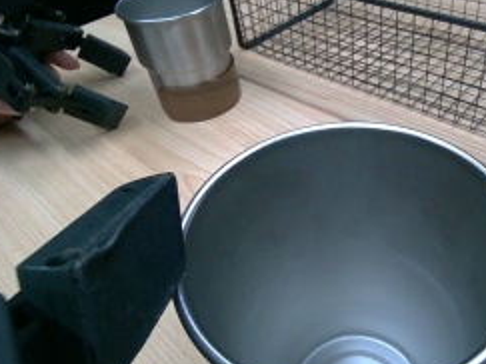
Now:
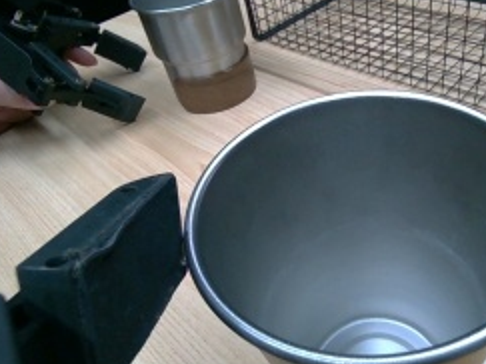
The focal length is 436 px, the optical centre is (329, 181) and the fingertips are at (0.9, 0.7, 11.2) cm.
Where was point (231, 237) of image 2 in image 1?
[217, 256]
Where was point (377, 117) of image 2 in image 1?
[367, 147]
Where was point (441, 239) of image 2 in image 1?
[424, 266]
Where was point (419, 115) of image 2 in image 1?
[406, 148]
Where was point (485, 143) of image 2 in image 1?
[466, 180]
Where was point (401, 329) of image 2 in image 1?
[382, 347]
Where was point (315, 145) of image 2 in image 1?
[306, 171]
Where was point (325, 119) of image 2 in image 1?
[316, 146]
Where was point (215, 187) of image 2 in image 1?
[205, 208]
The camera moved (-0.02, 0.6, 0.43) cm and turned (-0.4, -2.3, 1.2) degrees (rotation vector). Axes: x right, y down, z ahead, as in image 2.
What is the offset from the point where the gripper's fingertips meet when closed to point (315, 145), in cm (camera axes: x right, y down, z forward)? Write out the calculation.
In image 1: (306, 171)
Lens distortion: small
Corrected for the turn = (306, 171) rotated by (0.4, 2.3, -1.2) degrees = (323, 168)
Disparity in y = 168 - 145 = 23 px
Pixels from centre = 168 - 181 = -13 px
Depth = (focal length * move down - pixels from centre * move ahead) / disparity = (436 * 0.6 - (-13) * 0.43) / 23 = (261.6 - (-5.59)) / 23 = 267.19 / 23 = 11.6 cm
Right of the camera = (x - centre x) * depth / focal length = (315 - 329) * 11.6 / 436 = -0.4 cm
Down from the camera = (y - centre y) * depth / focal length = (145 - 181) * 11.6 / 436 = -1.0 cm
Offset = (right, down, depth) - fingertips = (-0.4, -1.0, 11.6) - (0.9, 0.7, 11.2) = (-1.3, -1.7, 0.4) cm
Between the fingers? maybe
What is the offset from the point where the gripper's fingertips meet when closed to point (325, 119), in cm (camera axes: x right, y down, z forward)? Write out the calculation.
In image 1: (316, 146)
Lens distortion: small
Corrected for the turn = (316, 146) rotated by (0.4, 2.3, -1.2) degrees = (333, 143)
Disparity in y = 143 - 119 = 24 px
Pixels from centre = 143 - 181 = -38 px
Depth = (focal length * move down - pixels from centre * move ahead) / disparity = (436 * 0.6 - (-38) * 0.43) / 24 = (261.6 - (-16.34)) / 24 = 277.94 / 24 = 11.6 cm
Right of the camera = (x - centre x) * depth / focal length = (325 - 329) * 11.6 / 436 = -0.1 cm
Down from the camera = (y - centre y) * depth / focal length = (119 - 181) * 11.6 / 436 = -1.6 cm
Offset = (right, down, depth) - fingertips = (-0.1, -1.6, 11.6) - (0.9, 0.7, 11.2) = (-1.0, -2.3, 0.4) cm
Between the fingers? no
